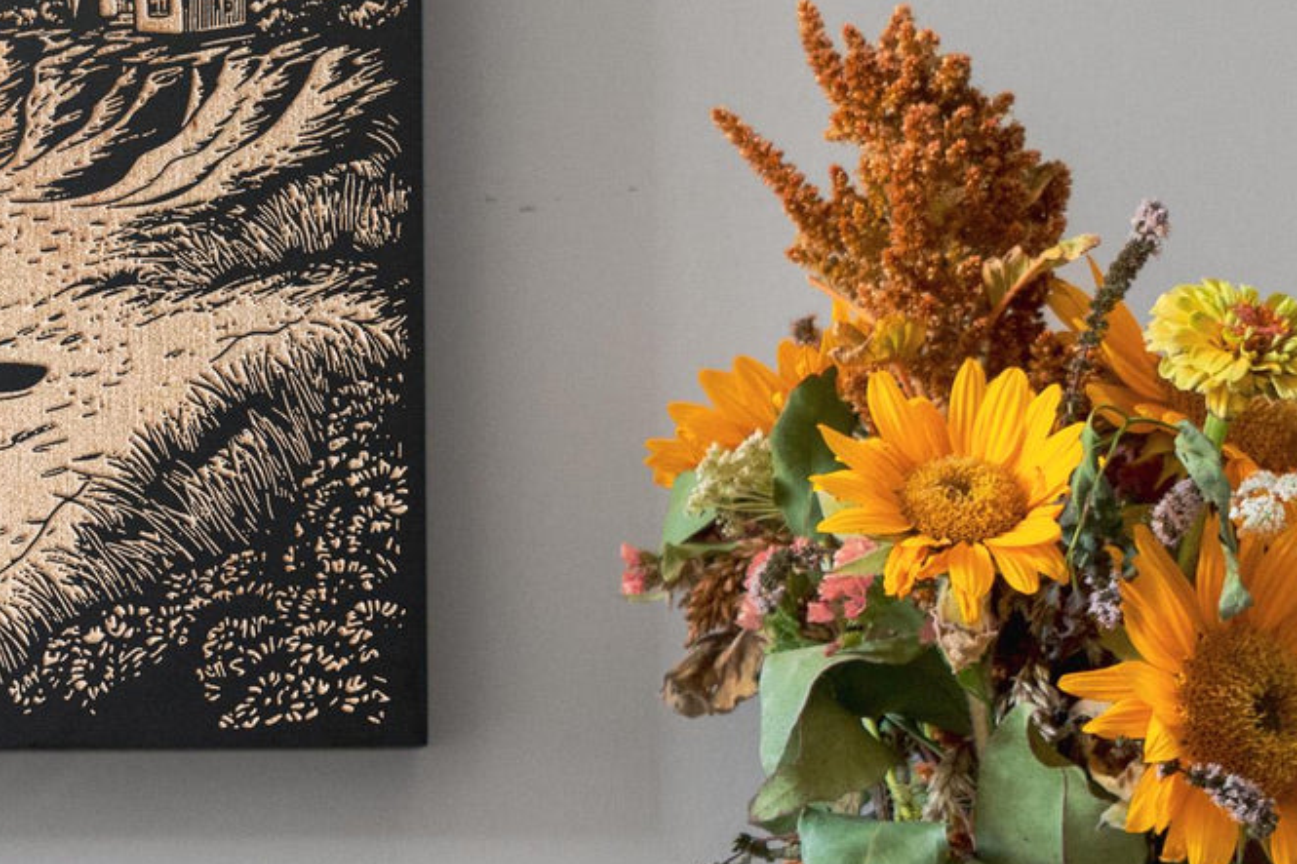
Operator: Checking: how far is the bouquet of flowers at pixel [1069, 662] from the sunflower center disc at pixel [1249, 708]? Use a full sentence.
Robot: The Euclidean distance from the bouquet of flowers at pixel [1069, 662] to the sunflower center disc at pixel [1249, 708] measures 0.055 m.
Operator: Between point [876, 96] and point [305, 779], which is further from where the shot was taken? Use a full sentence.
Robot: Of point [305, 779] and point [876, 96], the more distant from the viewpoint is point [305, 779].
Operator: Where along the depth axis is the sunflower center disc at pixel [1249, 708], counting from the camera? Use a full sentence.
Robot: In camera coordinates, the sunflower center disc at pixel [1249, 708] has a depth of 0.944 m.
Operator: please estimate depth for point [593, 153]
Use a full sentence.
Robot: The image puts point [593, 153] at a depth of 1.163 m.
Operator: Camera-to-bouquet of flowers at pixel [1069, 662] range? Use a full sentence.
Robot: As far as I can tell, the bouquet of flowers at pixel [1069, 662] is 0.977 m from the camera.
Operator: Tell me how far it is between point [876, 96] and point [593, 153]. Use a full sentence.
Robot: distance from point [876, 96] to point [593, 153] is roughly 0.206 m
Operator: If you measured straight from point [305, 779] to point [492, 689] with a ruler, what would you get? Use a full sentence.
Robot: From point [305, 779] to point [492, 689] it is 0.069 m.
